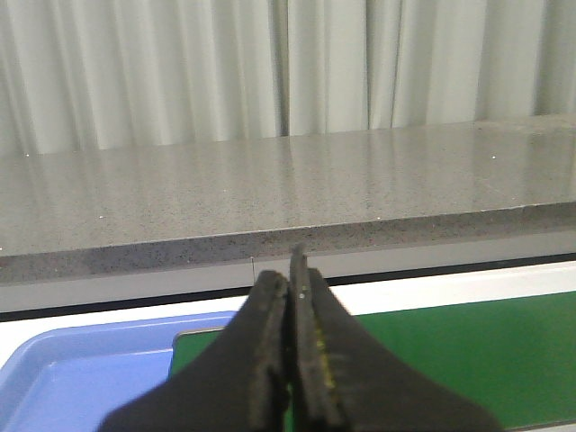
**Question:** What's the extra depth of the surface at column 433, row 88 beyond the green conveyor belt near column 451, row 359 in meters? Just the number.
**Answer:** 0.848

**Question:** Which is more close to camera, the blue tray near column 81, row 378 or the surface at column 422, row 101?
**Answer:** blue tray near column 81, row 378

**Question:** What depth does the camera see the surface at column 226, row 267 at in meters? Just the number.
**Answer:** 0.602

**Question:** How far is the green conveyor belt near column 451, row 359 from the surface at column 226, row 267 in meters? Just the number.
**Answer:** 0.321

**Question:** What's the camera's distance to the surface at column 25, row 103 in meters? Just the number.
**Answer:** 1.113

**Question:** What distance separates the surface at column 515, row 378 from the camera in meters? Just the number.
**Answer:** 0.346

